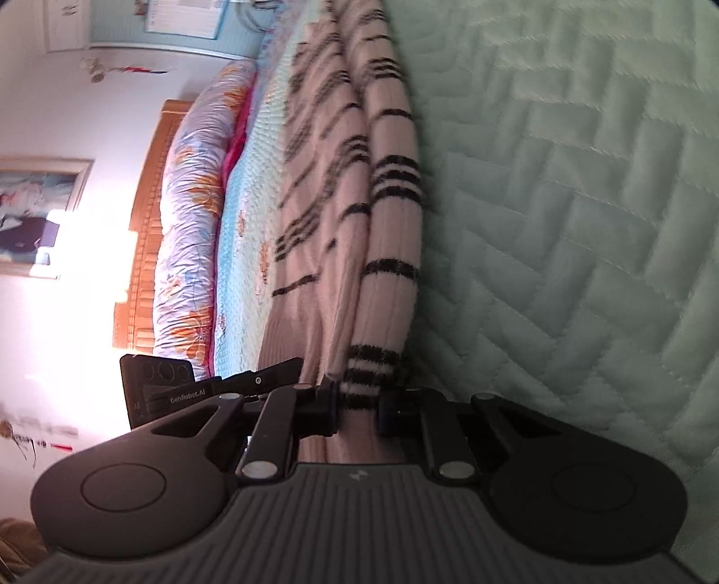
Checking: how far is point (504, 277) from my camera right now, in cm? around 10.1 centimetres
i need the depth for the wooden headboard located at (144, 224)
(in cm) around 133.8 centimetres
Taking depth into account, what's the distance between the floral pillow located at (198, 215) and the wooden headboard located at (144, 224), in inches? around 20.5 inches
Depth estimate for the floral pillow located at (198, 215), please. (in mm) around 1073 millimetres
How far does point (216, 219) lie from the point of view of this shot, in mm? around 1118 millimetres
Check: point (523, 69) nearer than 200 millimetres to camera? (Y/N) Y
